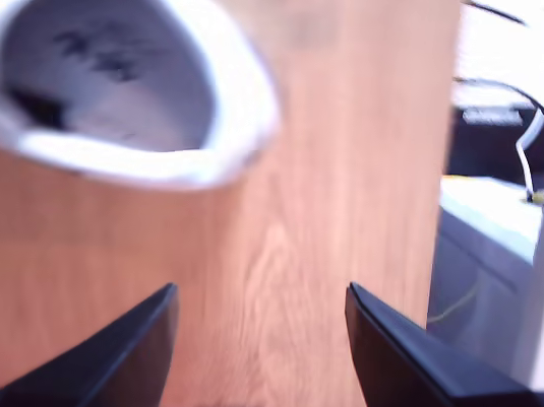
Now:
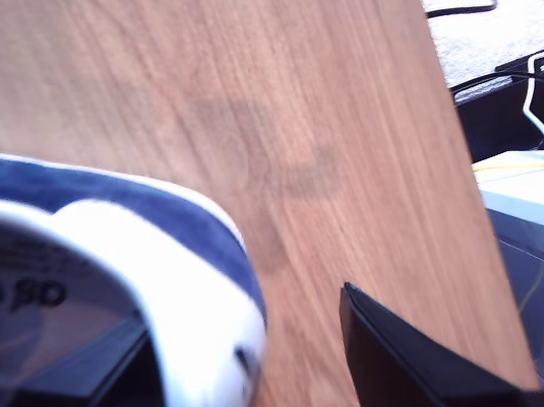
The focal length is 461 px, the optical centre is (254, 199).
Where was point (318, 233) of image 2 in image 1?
[325, 118]
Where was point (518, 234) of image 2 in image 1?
[466, 242]
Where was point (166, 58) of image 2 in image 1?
out of view
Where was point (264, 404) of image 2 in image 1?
[232, 225]
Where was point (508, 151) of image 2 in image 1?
[492, 178]
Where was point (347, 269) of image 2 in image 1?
[333, 153]
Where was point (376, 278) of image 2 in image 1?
[351, 169]
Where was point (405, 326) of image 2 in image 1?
on the gripper
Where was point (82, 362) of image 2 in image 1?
on the gripper
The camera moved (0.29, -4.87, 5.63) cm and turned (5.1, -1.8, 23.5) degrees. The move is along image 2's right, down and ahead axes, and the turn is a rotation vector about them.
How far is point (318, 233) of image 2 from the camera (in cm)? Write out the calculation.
Same point in image 1: (325, 118)
Lens distortion: small
Corrected for the turn = (325, 118) rotated by (-5.1, 1.8, -23.5) degrees = (309, 134)
Disparity in y = 134 - 233 = -99 px
Pixels from centre = 134 - 199 = -65 px
Depth = (focal length * move down - pixels from centre * move ahead) / disparity = (461 * (-4.87) - (-65) * 5.63) / (-99) = (-2245.07 - (-365.95)) / (-99) = -1879.12 / (-99) = 19.0 cm
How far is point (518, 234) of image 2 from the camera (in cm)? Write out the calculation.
Same point in image 1: (466, 242)
Lens distortion: small
Corrected for the turn = (466, 242) rotated by (-5.1, 1.8, -23.5) degrees = (492, 190)
Disparity in y = 190 - 234 = -44 px
Pixels from centre = 190 - 199 = -9 px
Depth = (focal length * move down - pixels from centre * move ahead) / disparity = (461 * (-4.87) - (-9) * 5.63) / (-44) = (-2245.07 - (-50.67)) / (-44) = -2194.4 / (-44) = 49.9 cm
